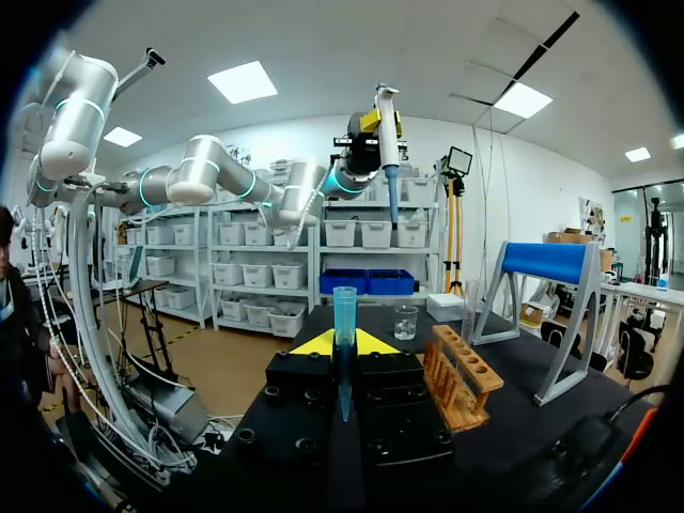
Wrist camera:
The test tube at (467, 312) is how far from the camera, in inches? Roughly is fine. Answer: about 12 in
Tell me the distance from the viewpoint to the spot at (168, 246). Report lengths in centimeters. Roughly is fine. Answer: about 211 cm
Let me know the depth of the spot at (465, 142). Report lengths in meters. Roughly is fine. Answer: about 2.43 m
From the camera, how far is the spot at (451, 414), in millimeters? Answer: about 241 mm
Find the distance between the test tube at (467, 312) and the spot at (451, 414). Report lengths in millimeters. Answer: about 163 mm
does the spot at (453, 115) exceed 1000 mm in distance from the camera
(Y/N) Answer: Y
